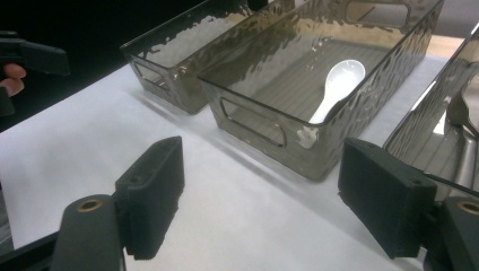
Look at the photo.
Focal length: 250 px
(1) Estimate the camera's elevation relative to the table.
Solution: 20.5 centimetres
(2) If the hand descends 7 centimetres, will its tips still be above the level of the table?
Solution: Yes
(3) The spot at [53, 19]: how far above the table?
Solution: 10.8 centimetres
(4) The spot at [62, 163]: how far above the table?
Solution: 0.0 centimetres
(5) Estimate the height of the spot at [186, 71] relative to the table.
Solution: 6.1 centimetres
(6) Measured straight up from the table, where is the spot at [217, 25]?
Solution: 3.2 centimetres
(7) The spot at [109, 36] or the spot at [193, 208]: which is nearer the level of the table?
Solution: The spot at [193, 208]
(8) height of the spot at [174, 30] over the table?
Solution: 6.0 centimetres
